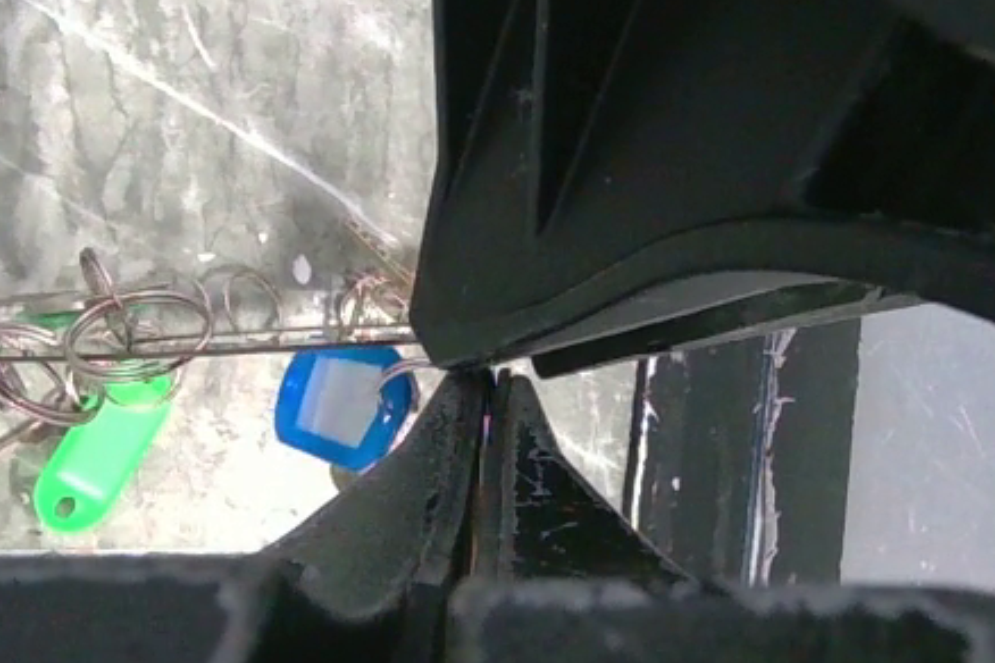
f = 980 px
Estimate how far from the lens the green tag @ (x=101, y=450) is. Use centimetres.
25.4 cm

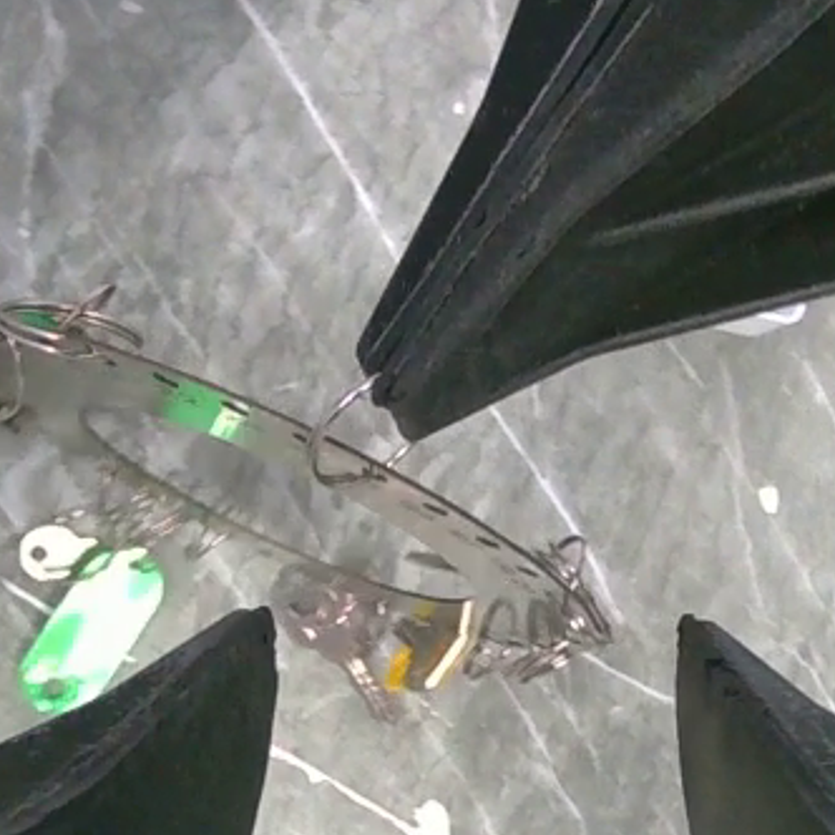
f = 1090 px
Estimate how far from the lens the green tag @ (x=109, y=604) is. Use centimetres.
30.7 cm

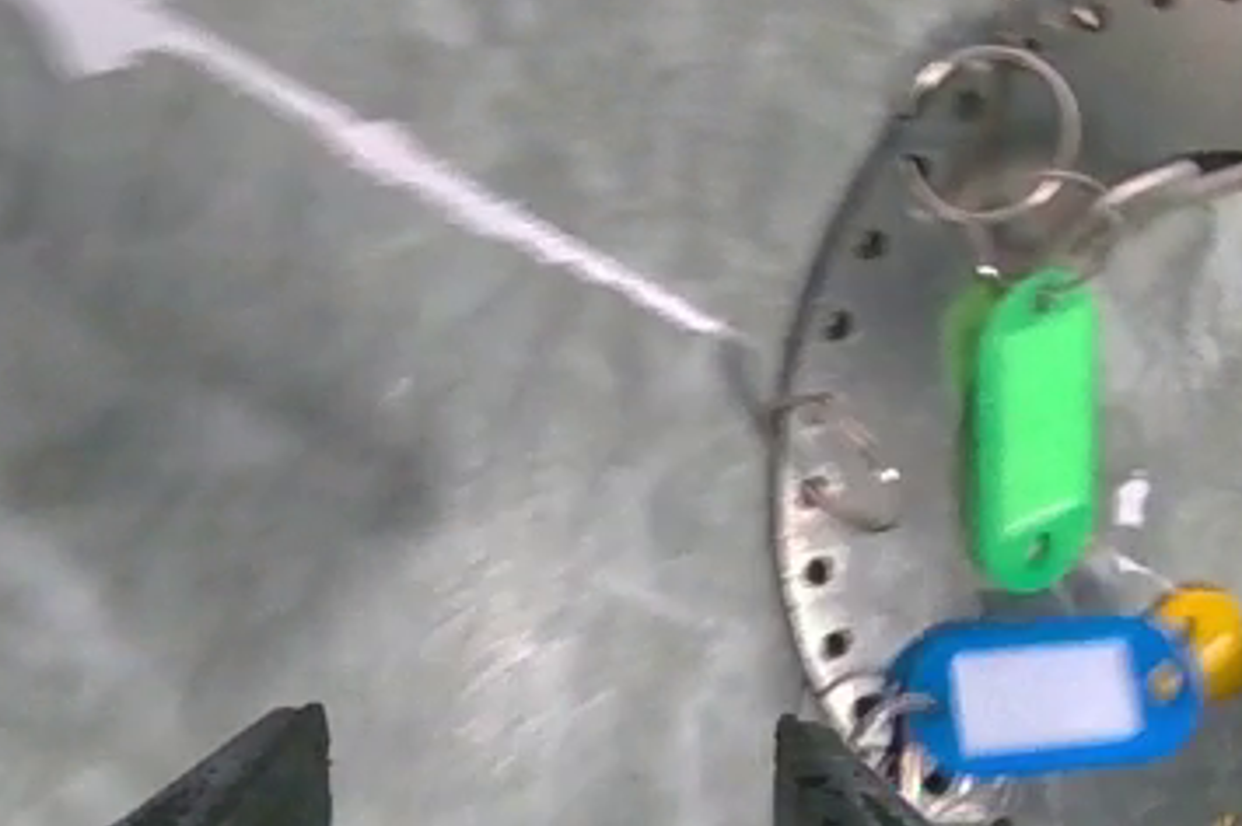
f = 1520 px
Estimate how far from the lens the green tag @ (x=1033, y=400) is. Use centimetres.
21.2 cm

